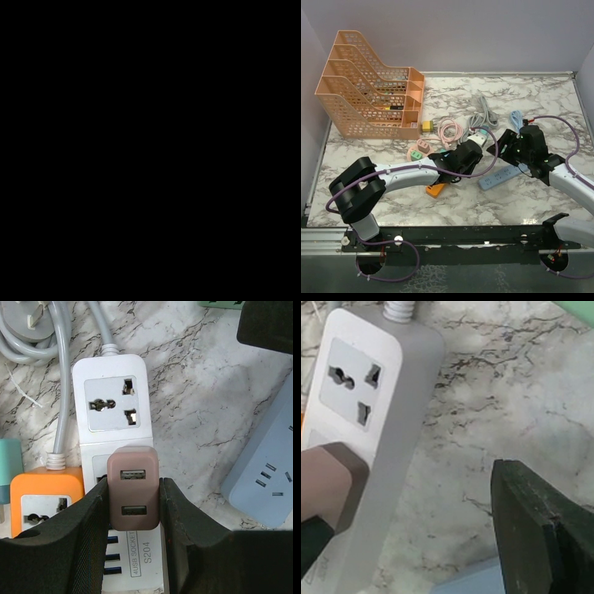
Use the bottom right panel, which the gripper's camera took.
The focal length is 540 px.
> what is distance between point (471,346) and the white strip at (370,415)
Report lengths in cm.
about 5.5 cm
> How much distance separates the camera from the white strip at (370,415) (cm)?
about 24.1 cm
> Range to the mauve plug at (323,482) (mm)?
about 234 mm
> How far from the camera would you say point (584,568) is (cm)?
about 8.0 cm
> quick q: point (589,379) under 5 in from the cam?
no
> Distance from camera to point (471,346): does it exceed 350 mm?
no
